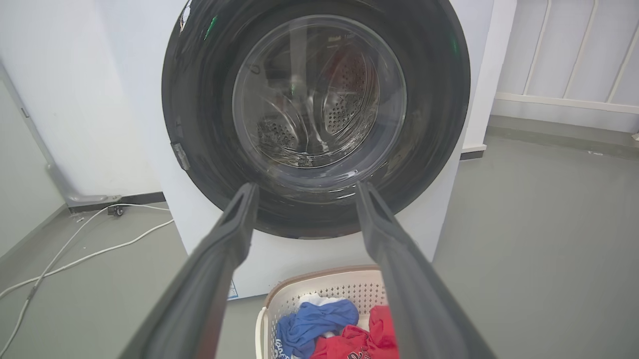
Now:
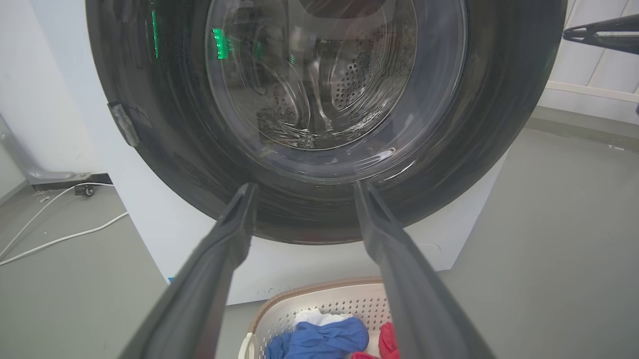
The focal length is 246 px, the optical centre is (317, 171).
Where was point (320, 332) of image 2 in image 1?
[319, 309]
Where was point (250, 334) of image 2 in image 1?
[265, 308]
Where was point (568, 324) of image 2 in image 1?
[533, 306]
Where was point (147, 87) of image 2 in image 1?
[196, 131]
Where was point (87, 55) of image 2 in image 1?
[157, 112]
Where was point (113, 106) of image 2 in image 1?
[174, 144]
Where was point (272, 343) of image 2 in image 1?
[281, 320]
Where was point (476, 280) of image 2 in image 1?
[454, 273]
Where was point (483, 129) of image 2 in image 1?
[427, 147]
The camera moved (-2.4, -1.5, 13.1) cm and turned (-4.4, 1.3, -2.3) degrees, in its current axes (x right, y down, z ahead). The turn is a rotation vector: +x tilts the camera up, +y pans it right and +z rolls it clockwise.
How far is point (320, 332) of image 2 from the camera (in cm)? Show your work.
Match in image 1: (319, 309)
Lens distortion: small
Without the rotation = (319, 309) rotated by (4.4, -1.3, 2.3) degrees = (308, 285)
Disparity in y = 285 - 332 = -47 px
Pixels from centre = 285 - 171 = 114 px
Depth = (focal length * move down - pixels from centre * move ahead) / disparity = (246 * (-1.5) - 114 * 13.1) / (-47) = (-369 - 1493.4) / (-47) = -1862.4 / (-47) = 39.6 cm
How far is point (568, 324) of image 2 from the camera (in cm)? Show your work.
Match in image 1: (533, 306)
Lens distortion: too large to triangulate
Estimated depth ≈ 48.2 cm
